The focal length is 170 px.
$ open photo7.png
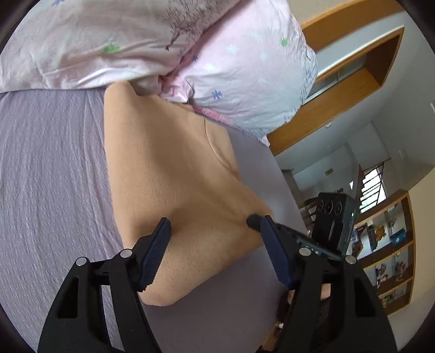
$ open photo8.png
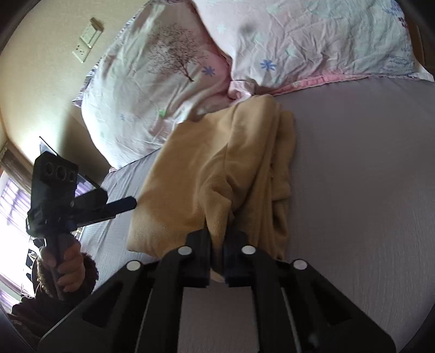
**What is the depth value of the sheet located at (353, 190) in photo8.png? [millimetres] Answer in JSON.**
{"answer_mm": 119}

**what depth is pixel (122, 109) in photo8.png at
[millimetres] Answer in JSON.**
{"answer_mm": 325}

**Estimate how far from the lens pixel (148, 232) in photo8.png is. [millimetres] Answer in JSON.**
{"answer_mm": 164}

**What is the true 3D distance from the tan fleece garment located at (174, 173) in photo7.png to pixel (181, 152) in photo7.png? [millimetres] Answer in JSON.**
{"answer_mm": 41}

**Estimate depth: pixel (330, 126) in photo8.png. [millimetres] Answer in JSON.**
{"answer_mm": 172}

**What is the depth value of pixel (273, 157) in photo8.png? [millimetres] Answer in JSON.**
{"answer_mm": 168}

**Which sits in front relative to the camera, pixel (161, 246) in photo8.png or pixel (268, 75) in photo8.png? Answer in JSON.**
{"answer": "pixel (161, 246) in photo8.png"}

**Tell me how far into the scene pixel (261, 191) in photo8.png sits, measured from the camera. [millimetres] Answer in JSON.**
{"answer_mm": 135}

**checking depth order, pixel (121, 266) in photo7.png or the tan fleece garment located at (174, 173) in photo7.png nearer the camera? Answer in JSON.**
{"answer": "pixel (121, 266) in photo7.png"}

